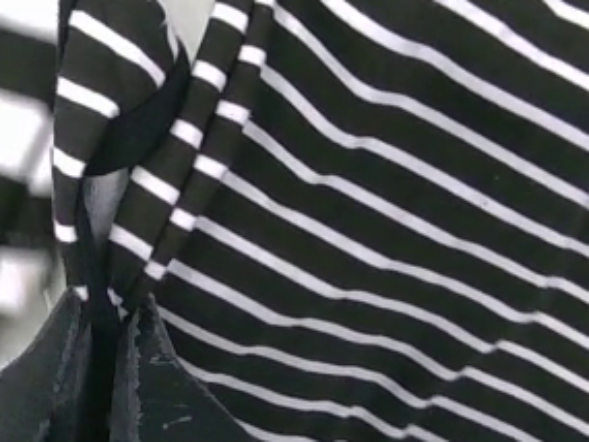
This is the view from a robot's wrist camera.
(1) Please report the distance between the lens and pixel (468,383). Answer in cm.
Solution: Close to 20.6 cm.
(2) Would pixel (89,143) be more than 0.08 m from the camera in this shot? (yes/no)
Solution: Yes
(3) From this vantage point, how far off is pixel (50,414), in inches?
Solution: Estimated at 3.3 in.
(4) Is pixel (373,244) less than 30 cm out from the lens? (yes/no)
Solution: Yes
